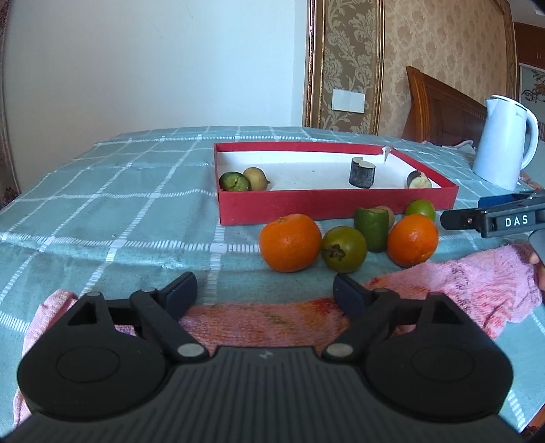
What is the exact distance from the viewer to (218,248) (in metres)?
0.20

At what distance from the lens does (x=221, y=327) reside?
0.11 m

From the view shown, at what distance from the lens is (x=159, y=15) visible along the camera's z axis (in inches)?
25.16

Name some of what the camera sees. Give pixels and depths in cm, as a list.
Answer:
- worktop (102, 204): 25.6 cm
- pink towel (460, 276): 14.3 cm
- brown fruit (255, 177): 27.4 cm

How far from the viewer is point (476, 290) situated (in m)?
0.14

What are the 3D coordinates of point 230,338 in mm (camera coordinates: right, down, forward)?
(-16, 57, 108)

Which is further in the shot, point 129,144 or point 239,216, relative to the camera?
point 129,144

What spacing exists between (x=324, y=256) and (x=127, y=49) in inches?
37.48

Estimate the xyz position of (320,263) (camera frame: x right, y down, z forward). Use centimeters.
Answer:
(4.1, 3.5, 18.3)

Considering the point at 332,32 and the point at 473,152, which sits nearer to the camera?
the point at 332,32

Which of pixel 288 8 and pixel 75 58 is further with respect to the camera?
pixel 288 8

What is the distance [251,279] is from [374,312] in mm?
101

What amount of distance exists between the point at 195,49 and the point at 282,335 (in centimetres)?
94.7

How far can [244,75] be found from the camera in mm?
850

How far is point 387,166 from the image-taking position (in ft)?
1.39

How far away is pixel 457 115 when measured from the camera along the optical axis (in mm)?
1180

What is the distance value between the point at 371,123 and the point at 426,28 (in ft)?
2.66

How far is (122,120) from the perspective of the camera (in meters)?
0.78
